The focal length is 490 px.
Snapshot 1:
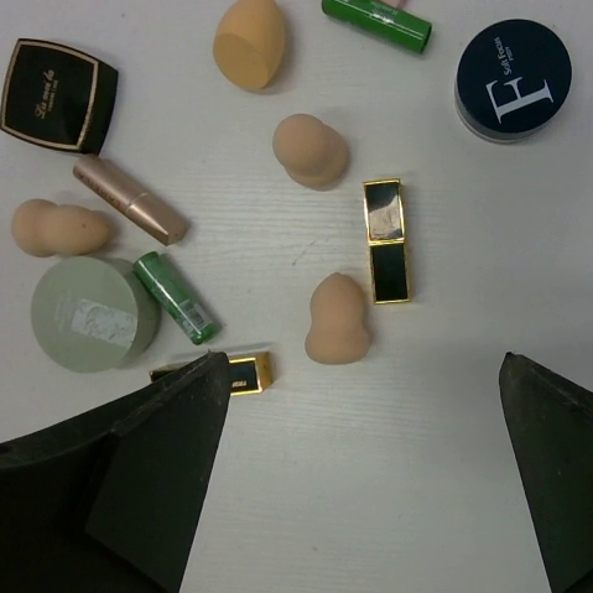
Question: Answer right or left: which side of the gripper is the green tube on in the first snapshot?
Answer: Left

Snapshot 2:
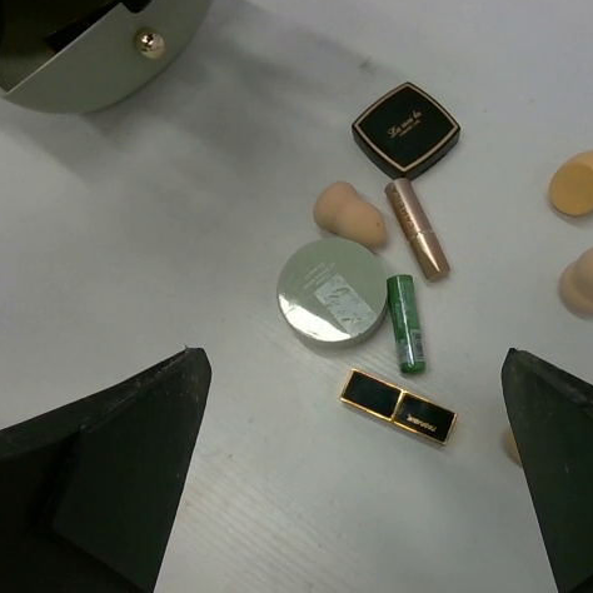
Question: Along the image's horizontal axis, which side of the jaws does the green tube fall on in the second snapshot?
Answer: Right

